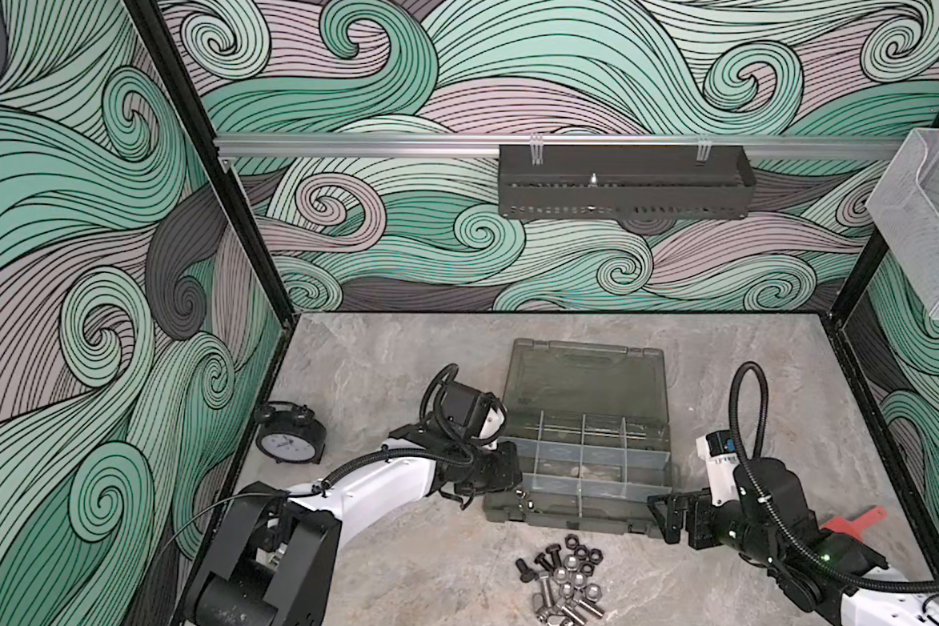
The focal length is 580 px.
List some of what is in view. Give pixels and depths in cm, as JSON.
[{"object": "black alarm clock", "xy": [290, 433], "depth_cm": 94.6}]
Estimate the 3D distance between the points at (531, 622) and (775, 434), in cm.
54.3
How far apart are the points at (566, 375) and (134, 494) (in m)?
0.721
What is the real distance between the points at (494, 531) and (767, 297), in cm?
76.6
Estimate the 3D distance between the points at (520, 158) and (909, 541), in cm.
87.7
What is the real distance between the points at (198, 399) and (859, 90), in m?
1.181
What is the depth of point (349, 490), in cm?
53.4
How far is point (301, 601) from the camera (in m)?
0.456
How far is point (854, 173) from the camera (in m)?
1.027
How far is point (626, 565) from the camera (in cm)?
89.4
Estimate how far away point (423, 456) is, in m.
0.633
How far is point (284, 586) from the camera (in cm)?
45.4
